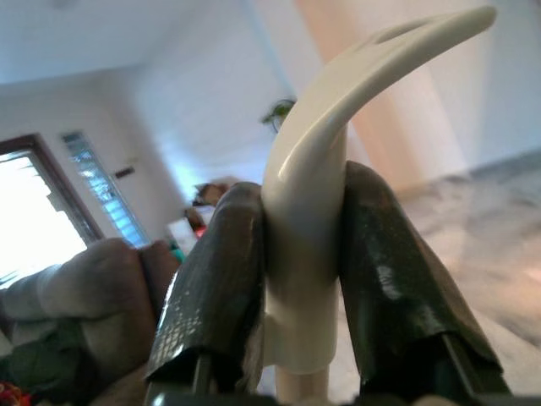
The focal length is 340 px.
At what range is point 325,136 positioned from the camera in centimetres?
6.8

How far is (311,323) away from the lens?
9.2cm

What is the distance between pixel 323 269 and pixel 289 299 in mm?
13

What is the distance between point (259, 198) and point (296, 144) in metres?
0.017

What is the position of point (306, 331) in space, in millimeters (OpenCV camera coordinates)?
(9, 36, 92)

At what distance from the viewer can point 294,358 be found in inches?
3.81

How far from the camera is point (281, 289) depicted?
0.289 feet

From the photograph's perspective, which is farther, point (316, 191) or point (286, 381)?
point (286, 381)

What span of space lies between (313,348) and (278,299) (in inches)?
0.73

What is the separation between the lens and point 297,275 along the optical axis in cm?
8.5

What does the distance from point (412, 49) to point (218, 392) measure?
83 millimetres

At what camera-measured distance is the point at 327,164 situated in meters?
0.069

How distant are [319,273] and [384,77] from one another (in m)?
0.048

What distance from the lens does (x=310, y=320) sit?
92 mm

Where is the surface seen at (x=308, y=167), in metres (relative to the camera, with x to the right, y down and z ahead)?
(0.008, -0.006, 0.070)

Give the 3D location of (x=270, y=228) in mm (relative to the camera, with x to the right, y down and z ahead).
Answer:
(0, 7, 80)

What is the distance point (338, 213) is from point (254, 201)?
0.020 meters

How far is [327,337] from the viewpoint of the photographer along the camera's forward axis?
3.76 inches

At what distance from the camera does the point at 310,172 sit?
0.229 ft
